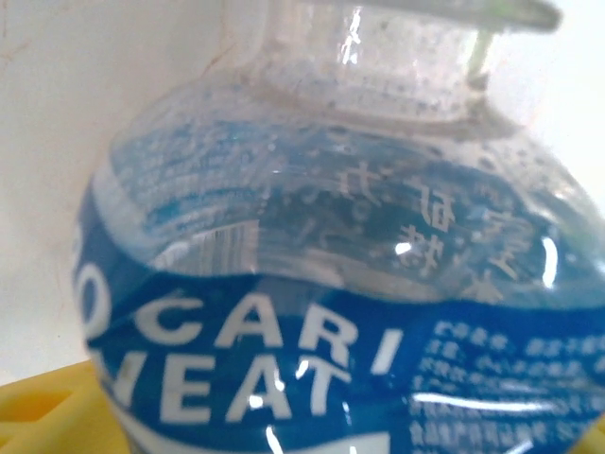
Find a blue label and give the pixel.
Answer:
(354,308)

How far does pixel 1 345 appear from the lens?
0.468 feet

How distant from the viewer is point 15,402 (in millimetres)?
67

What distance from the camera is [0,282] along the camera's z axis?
0.408 ft

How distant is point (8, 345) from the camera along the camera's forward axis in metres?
0.14

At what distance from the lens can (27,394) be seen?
0.227 ft

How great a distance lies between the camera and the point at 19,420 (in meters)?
0.06
